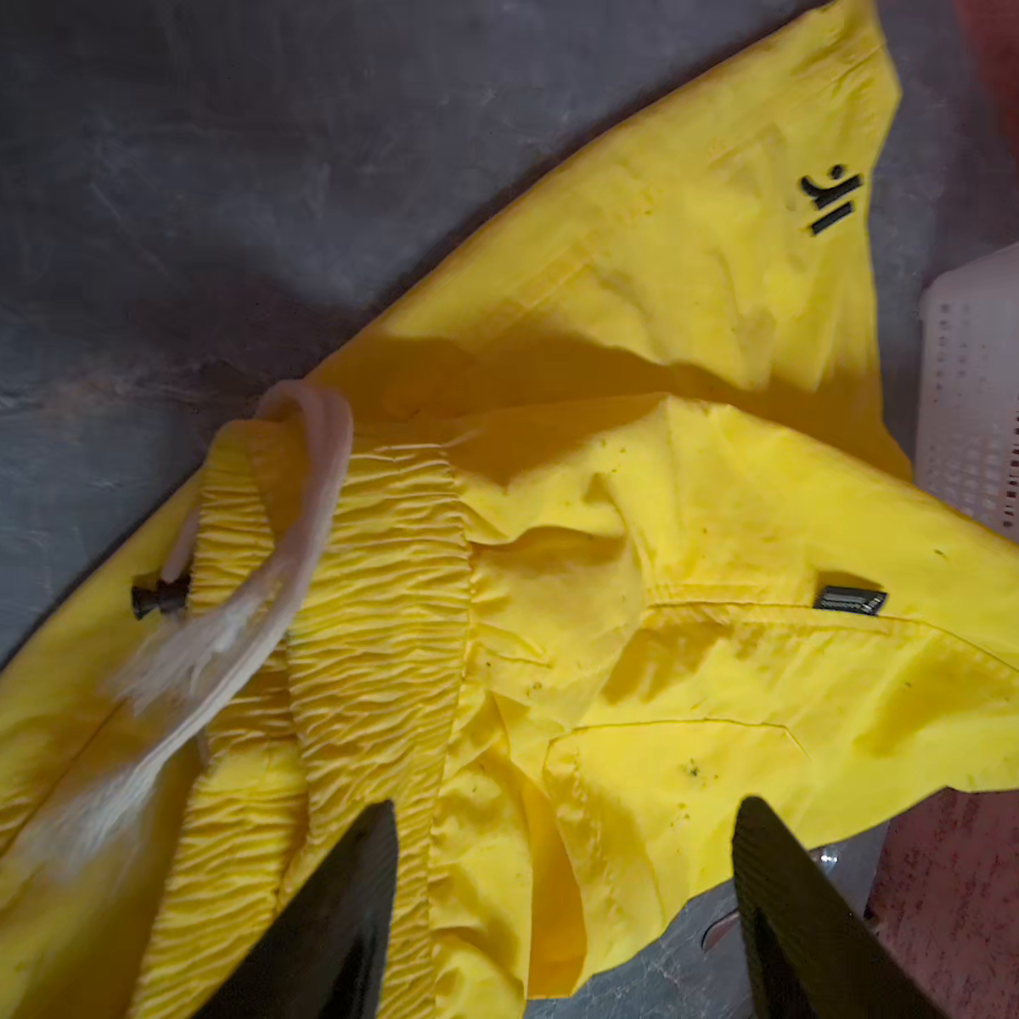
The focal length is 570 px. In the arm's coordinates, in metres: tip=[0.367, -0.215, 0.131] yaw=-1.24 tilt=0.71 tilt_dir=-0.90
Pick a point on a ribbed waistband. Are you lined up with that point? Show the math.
Ribbed waistband: pixel (374, 600)
Where the gripper would land if lowered vertically: (382, 657)
Gap right in the picture: about -0.001 m
Gap up in the picture: about 0.015 m
Picture right, in the arm's axes = (cos(yaw), sin(yaw)) = (cos(-1.24), sin(-1.24)) = (0.325, -0.946)
Picture up, in the arm's axes = (-sin(yaw), cos(yaw)) = (0.946, 0.325)
Move = gap right * picture right + gap up * picture up = -0.001 * (0.325, -0.946) + 0.015 * (0.946, 0.325) = (0.014, 0.006) m
Target = tip + move = (0.367, -0.215) + (0.014, 0.006) = (0.381, -0.209) m
Length of the move = sqrt(0.014^2 + 0.006^2) = 0.015 m
Lined up (within 0.02 m)? 0.015 < 0.02, so yes
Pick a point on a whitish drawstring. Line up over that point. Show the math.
Whitish drawstring: pixel (329, 470)
Where the gripper would land if lowered vertically: (382, 657)
Gap right in the picture: about -0.010 m
Gap up in the picture: about 0.049 m
Picture right, in the arm's axes = (cos(yaw), sin(yaw)) = (cos(-1.24), sin(-1.24)) = (0.325, -0.946)
Picture up, in the arm's axes = (-sin(yaw), cos(yaw)) = (0.946, 0.325)
Move = gap right * picture right + gap up * picture up = -0.010 * (0.325, -0.946) + 0.049 * (0.946, 0.325) = (0.043, 0.025) m
Target = tip + move = (0.367, -0.215) + (0.043, 0.025) = (0.410, -0.190) m
Length of the move = sqrt(0.043^2 + 0.025^2) = 0.050 m
Lined up before the move (within 0.02 m)? 0.050 >= 0.02, so no
